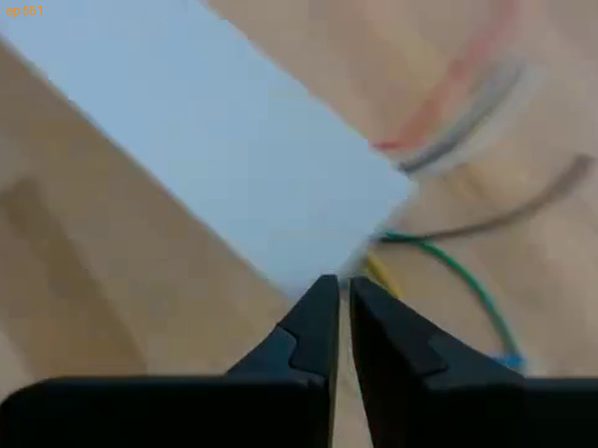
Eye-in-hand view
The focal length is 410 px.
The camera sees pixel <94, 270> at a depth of 17.0 centimeters.
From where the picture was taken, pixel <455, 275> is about 16.4 centimeters away.
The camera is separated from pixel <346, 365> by 16.3 centimeters.
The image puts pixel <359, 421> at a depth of 16.1 centimeters.
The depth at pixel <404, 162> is 16.9 centimeters.
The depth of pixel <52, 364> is 16.7 centimeters.
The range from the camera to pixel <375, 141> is 17.0 centimeters.
